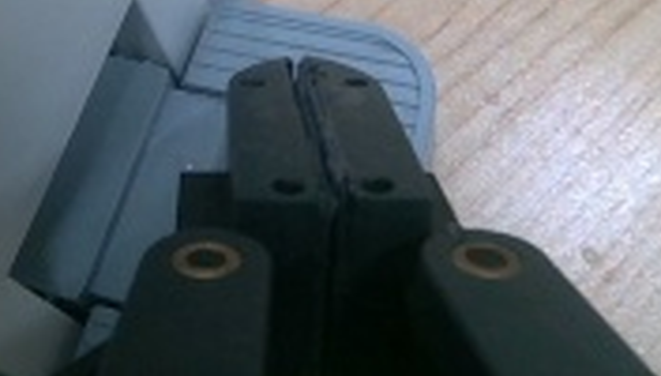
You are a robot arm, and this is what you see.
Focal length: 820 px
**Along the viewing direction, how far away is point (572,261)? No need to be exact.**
Looks like 12 cm.

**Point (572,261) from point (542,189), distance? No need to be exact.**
1 cm or so.

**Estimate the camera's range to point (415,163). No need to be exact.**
8 cm.

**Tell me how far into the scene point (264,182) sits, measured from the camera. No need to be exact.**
It's 8 cm away.

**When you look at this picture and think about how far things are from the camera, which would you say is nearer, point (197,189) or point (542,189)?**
Going with point (197,189).

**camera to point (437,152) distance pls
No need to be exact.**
13 cm from the camera.

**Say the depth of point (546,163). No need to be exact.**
Point (546,163) sits about 12 cm away.

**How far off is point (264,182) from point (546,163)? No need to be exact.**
That's roughly 6 cm.

